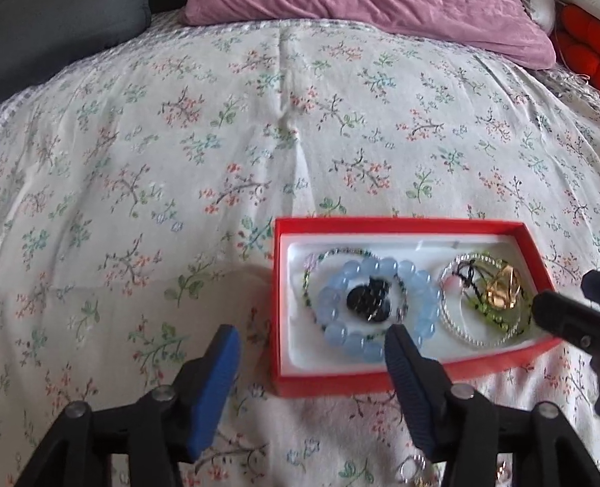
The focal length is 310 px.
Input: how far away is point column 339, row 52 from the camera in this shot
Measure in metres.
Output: Around 0.348 metres.
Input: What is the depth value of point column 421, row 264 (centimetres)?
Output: Around 18.7 centimetres.
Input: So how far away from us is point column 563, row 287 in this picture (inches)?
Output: Around 8.2 inches.
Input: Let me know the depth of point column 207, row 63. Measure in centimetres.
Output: Around 34.0 centimetres.
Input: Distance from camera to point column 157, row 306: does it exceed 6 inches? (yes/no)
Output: Yes.
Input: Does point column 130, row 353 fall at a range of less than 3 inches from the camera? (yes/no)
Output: No.
